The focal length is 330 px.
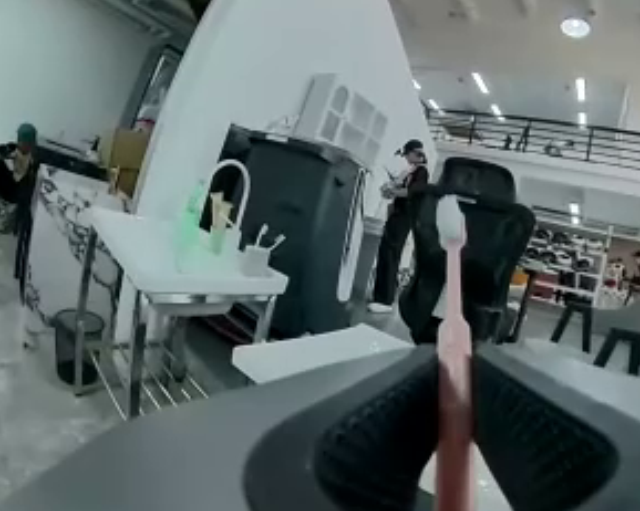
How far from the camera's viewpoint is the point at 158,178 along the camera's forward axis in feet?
5.238

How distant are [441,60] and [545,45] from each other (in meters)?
2.609

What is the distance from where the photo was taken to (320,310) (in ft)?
5.865

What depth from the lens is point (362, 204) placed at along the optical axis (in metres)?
1.900

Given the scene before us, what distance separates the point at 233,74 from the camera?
1594 mm

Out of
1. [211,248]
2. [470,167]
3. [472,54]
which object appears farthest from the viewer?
[472,54]

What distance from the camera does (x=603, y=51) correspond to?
4197mm

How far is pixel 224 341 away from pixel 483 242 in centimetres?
130.4

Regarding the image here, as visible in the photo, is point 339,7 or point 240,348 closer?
point 240,348

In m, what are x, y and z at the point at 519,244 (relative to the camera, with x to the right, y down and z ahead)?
(0.702, -0.018, 1.060)

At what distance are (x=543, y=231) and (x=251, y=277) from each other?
594.7 cm

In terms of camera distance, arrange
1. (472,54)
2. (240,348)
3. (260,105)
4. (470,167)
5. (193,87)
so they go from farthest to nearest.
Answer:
1. (472,54)
2. (260,105)
3. (193,87)
4. (470,167)
5. (240,348)

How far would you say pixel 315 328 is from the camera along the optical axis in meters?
1.802

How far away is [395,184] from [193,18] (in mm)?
3194

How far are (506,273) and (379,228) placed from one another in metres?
2.294

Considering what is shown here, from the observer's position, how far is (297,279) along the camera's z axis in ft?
5.363

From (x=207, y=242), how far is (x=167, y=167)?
47.2cm

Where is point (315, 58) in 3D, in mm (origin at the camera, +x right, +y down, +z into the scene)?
(-142, -1759, 2802)

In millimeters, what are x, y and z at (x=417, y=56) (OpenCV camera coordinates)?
(2154, -4986, 7190)

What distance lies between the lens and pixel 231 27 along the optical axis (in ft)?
4.850

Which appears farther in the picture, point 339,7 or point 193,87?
point 339,7

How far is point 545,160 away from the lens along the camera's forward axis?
5008 millimetres

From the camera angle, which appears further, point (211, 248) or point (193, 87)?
point (193, 87)
